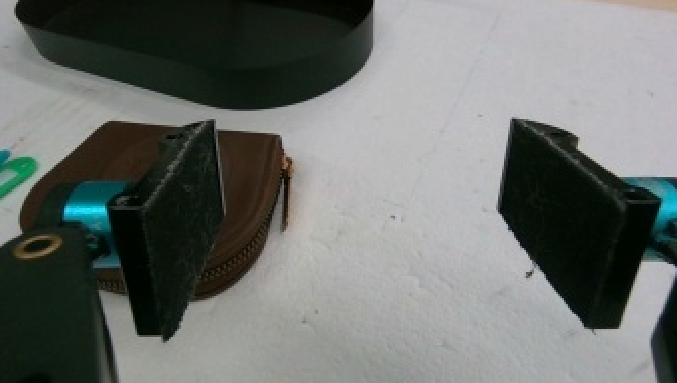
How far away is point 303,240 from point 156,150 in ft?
0.27

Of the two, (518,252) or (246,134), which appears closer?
(518,252)

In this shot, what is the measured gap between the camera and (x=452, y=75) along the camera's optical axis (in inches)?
10.88

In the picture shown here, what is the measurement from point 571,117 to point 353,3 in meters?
0.18

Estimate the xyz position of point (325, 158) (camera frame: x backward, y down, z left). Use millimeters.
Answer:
(-232, -18, 7)

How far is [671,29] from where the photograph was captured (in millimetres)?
296

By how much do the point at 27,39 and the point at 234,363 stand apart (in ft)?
1.15

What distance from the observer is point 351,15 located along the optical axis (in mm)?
334

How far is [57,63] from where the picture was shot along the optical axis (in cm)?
31.9

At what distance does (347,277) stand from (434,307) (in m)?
0.04

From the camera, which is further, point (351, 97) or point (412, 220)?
point (351, 97)

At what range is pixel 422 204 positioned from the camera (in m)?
0.21

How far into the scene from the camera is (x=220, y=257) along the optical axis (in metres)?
0.17

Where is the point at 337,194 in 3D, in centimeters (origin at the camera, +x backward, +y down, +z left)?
(-21.4, 0.1, 0.1)

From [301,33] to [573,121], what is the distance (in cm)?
19.5

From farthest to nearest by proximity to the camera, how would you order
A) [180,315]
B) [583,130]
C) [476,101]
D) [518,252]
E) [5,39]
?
[5,39] > [476,101] > [583,130] > [518,252] > [180,315]

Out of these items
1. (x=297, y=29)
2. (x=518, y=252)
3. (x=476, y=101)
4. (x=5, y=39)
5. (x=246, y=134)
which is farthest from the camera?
(x=5, y=39)

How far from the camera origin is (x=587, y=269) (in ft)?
0.27

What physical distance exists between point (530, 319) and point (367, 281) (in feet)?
0.20

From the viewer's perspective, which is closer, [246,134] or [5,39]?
[246,134]

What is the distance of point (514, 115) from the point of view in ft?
0.81

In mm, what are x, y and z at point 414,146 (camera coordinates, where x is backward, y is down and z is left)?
(-234, -24, -40)

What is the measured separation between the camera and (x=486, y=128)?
0.789 ft
